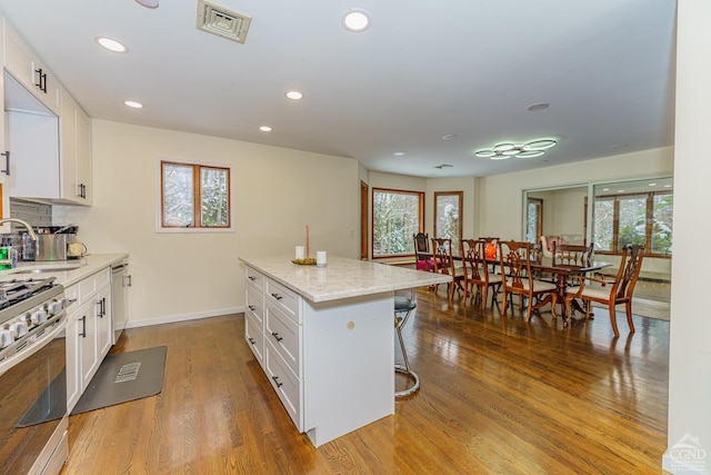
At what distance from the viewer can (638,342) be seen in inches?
124

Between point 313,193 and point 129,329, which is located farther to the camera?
point 313,193

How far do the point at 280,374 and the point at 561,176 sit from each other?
21.3 ft

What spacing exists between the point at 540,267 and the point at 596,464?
8.84 feet

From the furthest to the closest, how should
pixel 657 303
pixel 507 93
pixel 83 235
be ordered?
pixel 657 303 > pixel 83 235 > pixel 507 93

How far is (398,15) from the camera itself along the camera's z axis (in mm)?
1773

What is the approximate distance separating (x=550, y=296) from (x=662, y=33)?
3.17 m

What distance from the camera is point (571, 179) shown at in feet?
19.3

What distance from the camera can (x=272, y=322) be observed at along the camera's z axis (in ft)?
7.11

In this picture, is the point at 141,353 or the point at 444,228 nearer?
the point at 141,353

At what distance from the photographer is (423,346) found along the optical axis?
3.04 meters

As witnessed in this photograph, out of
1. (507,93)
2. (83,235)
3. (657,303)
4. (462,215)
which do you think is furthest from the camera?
(462,215)

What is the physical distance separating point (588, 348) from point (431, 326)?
152cm

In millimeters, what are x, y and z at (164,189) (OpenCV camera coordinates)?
(-2446, -613, 3896)

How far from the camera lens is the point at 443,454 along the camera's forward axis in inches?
63.8

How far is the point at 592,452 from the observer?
1.62 m

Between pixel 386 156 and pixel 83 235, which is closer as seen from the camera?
pixel 83 235

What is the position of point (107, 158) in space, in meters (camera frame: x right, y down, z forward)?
(-2.91, -0.92, 3.56)

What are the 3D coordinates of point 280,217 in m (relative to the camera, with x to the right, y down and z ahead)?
(-1.15, -0.31, 4.67)

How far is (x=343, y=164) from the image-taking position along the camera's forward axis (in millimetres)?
5320

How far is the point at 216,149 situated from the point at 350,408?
3731 millimetres

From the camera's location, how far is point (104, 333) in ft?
8.66

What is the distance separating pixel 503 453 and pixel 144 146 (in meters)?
4.60
